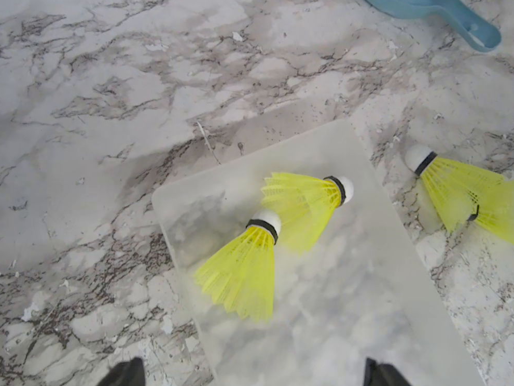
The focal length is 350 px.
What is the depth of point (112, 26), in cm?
34.3
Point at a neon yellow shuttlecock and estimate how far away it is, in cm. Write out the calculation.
Location: (303, 197)
Endpoints: (303, 251), (309, 176)
Span in the image = sqrt((309 - 303)^2 + (251 - 176)^2) = 75 px
Real span ≈ 5.7 cm
Distance = focal length * real span / span in the image = 350 * 5.7 / 75 = 26.6 cm
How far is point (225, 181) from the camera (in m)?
0.297
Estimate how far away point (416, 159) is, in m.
0.350
